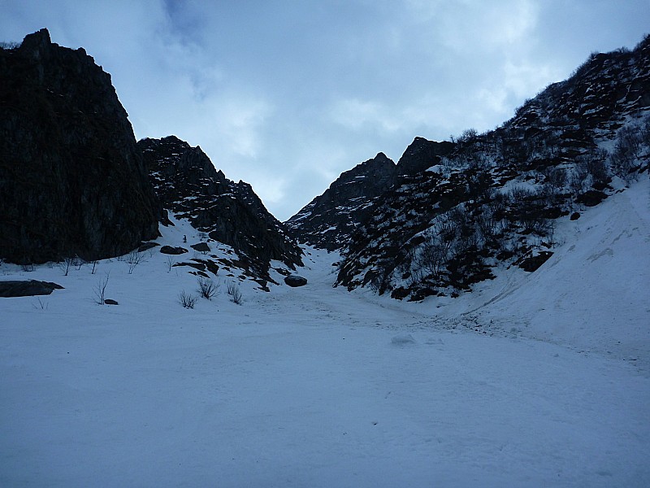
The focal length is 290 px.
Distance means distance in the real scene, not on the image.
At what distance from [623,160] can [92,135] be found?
187 ft

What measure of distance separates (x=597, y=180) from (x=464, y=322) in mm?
23895

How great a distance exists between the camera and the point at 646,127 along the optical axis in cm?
3347

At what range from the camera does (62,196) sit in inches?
1134

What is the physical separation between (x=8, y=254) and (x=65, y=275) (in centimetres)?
1271

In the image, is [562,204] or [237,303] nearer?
[237,303]

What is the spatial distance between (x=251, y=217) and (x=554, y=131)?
188 feet

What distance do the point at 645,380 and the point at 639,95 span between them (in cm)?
6028

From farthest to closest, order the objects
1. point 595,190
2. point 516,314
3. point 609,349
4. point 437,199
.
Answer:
point 437,199 > point 595,190 > point 516,314 > point 609,349

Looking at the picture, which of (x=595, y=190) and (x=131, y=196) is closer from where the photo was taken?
(x=595, y=190)

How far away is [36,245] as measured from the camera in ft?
81.5

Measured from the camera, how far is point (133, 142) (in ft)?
142

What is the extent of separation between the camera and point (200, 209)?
53000 millimetres

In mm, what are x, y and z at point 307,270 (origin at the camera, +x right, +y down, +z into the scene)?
(-4385, 6628, 72875)

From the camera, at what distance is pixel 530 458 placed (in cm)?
335

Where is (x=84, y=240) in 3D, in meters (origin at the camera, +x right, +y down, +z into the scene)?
(-24.33, -0.37, 29.33)

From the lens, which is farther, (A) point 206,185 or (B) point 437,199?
(A) point 206,185

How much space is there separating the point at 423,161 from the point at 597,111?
26.6 meters

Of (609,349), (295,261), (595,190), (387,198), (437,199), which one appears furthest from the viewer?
(295,261)

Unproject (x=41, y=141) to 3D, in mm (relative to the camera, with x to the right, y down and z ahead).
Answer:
(-28038, -10097, 28750)

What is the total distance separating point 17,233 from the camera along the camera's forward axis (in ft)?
79.5

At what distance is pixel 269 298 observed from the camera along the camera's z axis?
25312 mm

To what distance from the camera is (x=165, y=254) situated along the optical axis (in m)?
32.4
